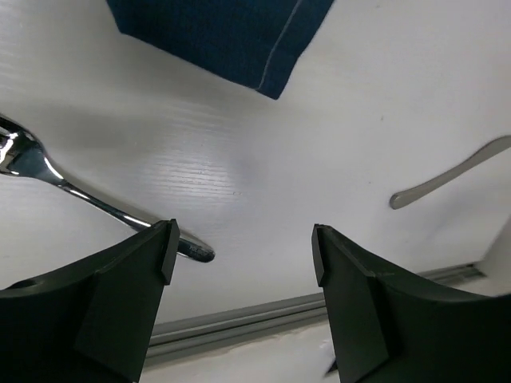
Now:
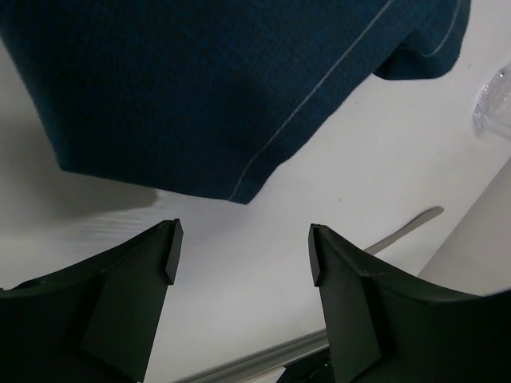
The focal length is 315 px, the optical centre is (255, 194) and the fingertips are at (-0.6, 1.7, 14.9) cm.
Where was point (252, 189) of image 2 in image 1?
[279, 80]
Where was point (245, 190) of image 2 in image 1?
[272, 81]
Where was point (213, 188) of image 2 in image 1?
[241, 72]
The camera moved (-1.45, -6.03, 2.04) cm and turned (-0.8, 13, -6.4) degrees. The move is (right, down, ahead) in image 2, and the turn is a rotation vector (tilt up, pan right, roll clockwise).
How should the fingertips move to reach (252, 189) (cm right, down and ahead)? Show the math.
Same point in image 1: (279, 80)
Lens distortion: small
Corrected for the turn = (279, 80) rotated by (0.8, -13, 6.4) degrees = (220, 74)
Parallax in y = 74 - 189 = -115 px
Pixels from centre = 74 - 194 = -120 px
Depth = (focal length × move down - pixels from centre × move ahead) / parallax = (315 × (-6.03) - (-120) × 2.04) / (-115) = (-1899.45 - (-244.8)) / (-115) = -1654.65 / (-115) = 14.4 cm
Right of the camera = (x - centre x) × depth / focal length = (252 - 255) × 14.4 / 315 = -0.1 cm
Down from the camera = (y - centre y) × depth / focal length = (189 - 194) × 14.4 / 315 = -0.2 cm
From the fingertips = (right, down, depth) - fingertips = (-0.1, -0.2, 14.4) - (-0.6, 1.7, 14.9) = (0.5, -1.9, -0.5) cm
If I closed now, would that point be between the fingertips? maybe
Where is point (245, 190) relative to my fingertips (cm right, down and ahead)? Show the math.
Same point in image 1: (272, 81)
Lens distortion: small
Corrected for the turn = (272, 81) rotated by (0.8, -13, 6.4) degrees = (213, 74)
Parallax in y = 74 - 190 = -116 px
Pixels from centre = 74 - 194 = -120 px
Depth = (focal length × move down - pixels from centre × move ahead) / parallax = (315 × (-6.03) - (-120) × 2.04) / (-116) = (-1899.45 - (-244.8)) / (-116) = -1654.65 / (-116) = 14.3 cm
Right of the camera = (x - centre x) × depth / focal length = (245 - 255) × 14.3 / 315 = -0.5 cm
Down from the camera = (y - centre y) × depth / focal length = (190 - 194) × 14.3 / 315 = -0.2 cm
From the fingertips = (right, down, depth) - fingertips = (-0.5, -0.2, 14.3) - (-0.6, 1.7, 14.9) = (0.1, -1.9, -0.6) cm
If I closed now, would that point be between the fingertips? maybe
